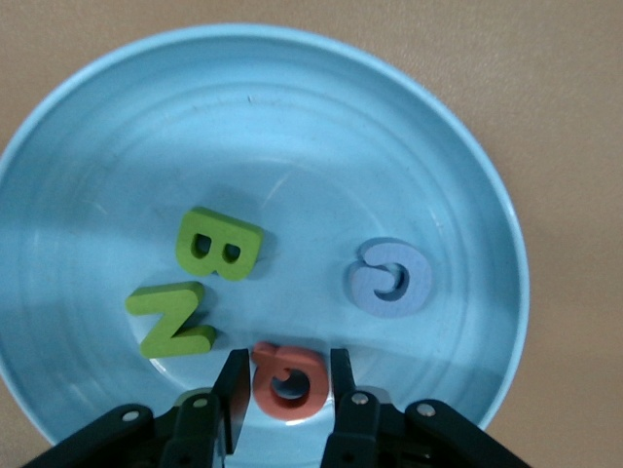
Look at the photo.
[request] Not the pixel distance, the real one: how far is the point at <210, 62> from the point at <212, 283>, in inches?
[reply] 3.2 inches
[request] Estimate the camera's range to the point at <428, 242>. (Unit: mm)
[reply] 143 millimetres
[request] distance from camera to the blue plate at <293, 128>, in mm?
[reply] 135 millimetres
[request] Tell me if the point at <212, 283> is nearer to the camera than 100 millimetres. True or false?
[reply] false
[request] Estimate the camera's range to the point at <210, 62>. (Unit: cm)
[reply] 12.3 centimetres
